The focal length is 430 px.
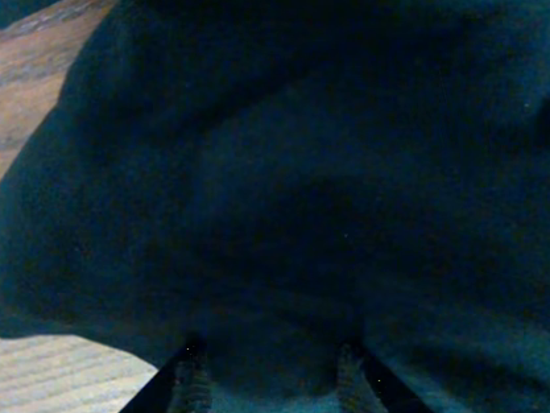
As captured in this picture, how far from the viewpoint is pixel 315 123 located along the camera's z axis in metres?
0.10

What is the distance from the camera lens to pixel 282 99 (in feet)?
0.32

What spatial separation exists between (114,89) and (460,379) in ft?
0.36

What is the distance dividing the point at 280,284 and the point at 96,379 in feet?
0.19

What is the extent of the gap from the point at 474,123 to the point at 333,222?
1.50 inches

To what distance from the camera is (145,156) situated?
0.10 meters

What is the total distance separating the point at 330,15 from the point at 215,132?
1.40 inches

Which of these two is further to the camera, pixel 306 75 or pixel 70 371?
pixel 70 371

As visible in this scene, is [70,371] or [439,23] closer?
[439,23]

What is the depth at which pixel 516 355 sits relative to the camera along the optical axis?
0.10 meters

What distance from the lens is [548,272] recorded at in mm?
99

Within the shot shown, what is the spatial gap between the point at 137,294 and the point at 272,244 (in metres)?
0.04

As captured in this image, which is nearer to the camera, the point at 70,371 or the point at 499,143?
the point at 499,143

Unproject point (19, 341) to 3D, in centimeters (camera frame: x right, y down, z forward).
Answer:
(-7.0, 3.7, 11.5)

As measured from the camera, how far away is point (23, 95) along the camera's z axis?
0.10 metres

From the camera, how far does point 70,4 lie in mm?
97

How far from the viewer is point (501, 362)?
104 millimetres

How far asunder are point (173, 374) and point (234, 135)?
0.05 metres

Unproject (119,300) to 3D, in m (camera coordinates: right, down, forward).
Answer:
(-0.039, 0.024, 0.107)

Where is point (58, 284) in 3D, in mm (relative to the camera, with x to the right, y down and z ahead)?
(-54, 20, 106)

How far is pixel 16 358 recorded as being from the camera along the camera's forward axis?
117 mm
